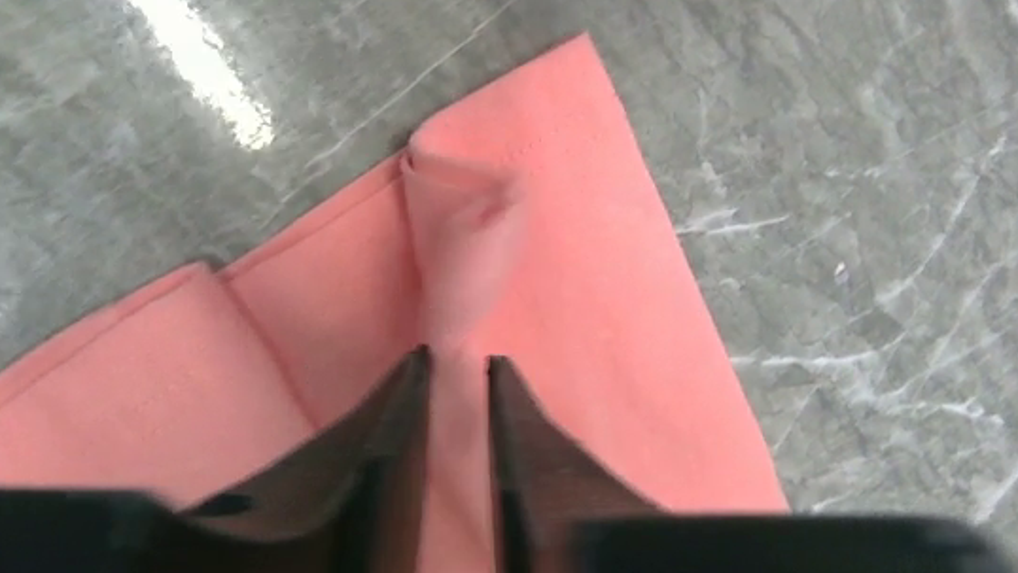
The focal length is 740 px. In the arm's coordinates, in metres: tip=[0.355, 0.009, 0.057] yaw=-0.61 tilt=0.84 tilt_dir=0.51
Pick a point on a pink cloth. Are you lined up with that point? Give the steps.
Pink cloth: pixel (513, 235)
Where the gripper would land if it went straight down: (389, 329)
Gap right in the image: about 0.033 m
Gap up in the image: about 0.023 m
Image right, in the arm's axes = (cos(yaw), sin(yaw)) = (cos(-0.61), sin(-0.61)) = (0.820, -0.573)
Image up, in the arm's axes = (-sin(yaw), cos(yaw)) = (0.573, 0.820)
Move = gap right * image right + gap up * image up = 0.033 * (0.820, -0.573) + 0.023 * (0.573, 0.820) = (0.040, 0.000) m
Goal = tip + move = (0.355, 0.009) + (0.040, 0.000) = (0.395, 0.009) m
Distance to move = sqrt(0.040^2 + 0.000^2) = 0.040 m
Lined up (within 0.02 m)? 0.040 >= 0.02, so no
